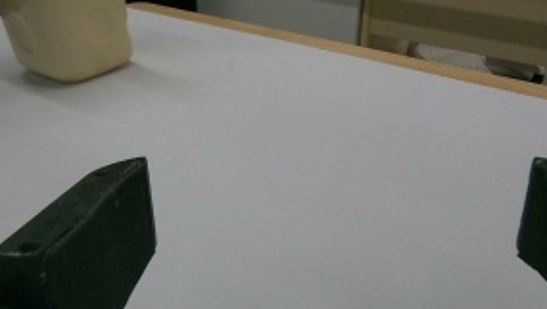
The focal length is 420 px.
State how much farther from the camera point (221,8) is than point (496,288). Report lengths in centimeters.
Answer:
164.1
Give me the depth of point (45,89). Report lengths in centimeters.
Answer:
36.6
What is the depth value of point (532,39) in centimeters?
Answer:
125.7
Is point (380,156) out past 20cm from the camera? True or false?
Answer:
true
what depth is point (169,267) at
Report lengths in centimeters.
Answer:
19.7
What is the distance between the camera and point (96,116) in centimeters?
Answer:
32.5
